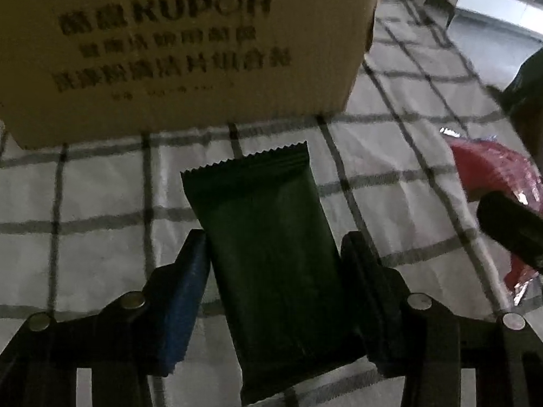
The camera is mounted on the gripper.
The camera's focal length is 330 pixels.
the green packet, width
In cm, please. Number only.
4.4

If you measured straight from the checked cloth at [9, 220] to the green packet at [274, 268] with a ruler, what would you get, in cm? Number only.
16.7

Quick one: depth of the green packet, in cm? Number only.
10.8

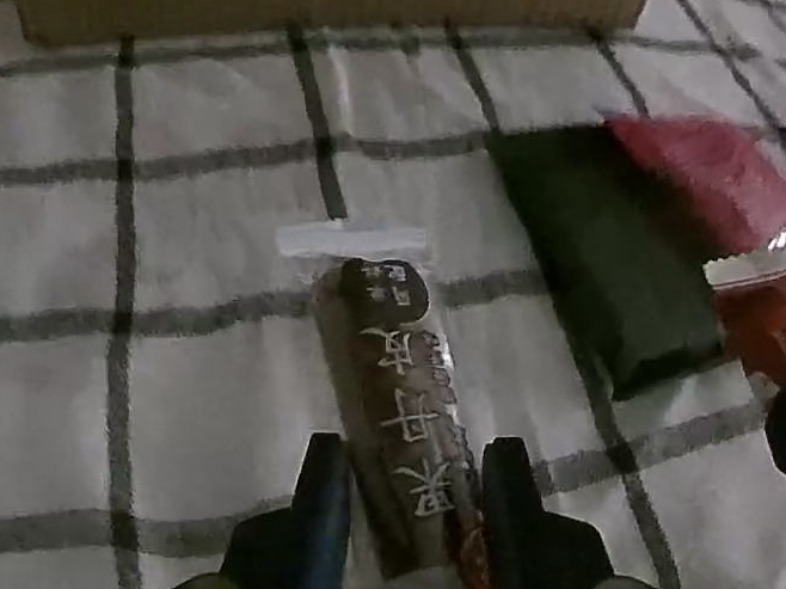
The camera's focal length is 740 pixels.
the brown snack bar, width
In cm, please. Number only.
2.1

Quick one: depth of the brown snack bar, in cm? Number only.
13.0

